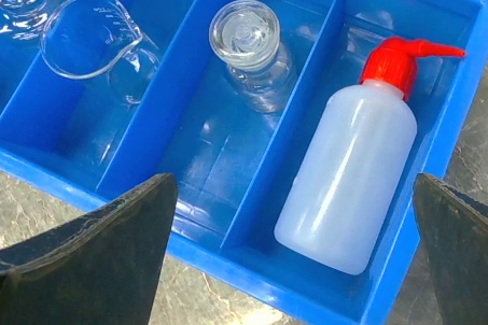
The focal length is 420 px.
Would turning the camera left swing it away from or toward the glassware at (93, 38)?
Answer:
toward
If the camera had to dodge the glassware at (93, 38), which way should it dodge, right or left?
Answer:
right
